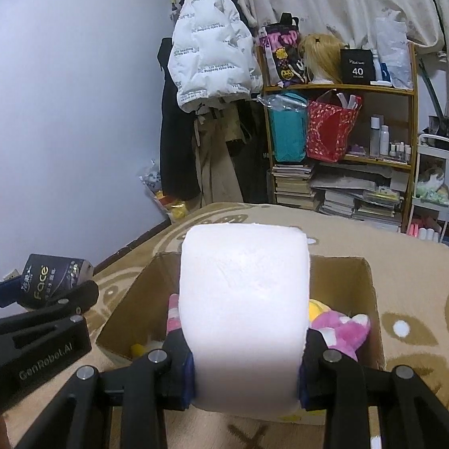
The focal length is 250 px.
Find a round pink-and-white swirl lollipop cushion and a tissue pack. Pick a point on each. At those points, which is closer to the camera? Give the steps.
Round pink-and-white swirl lollipop cushion: pixel (245, 309), depth ≈ 7.7 cm
Tissue pack: pixel (53, 284), depth ≈ 14.2 cm
Depths: 7.7 < 14.2
Closer to the camera: round pink-and-white swirl lollipop cushion
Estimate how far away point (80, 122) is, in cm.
85.1
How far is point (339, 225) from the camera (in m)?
0.503
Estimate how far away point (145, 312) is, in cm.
26.5
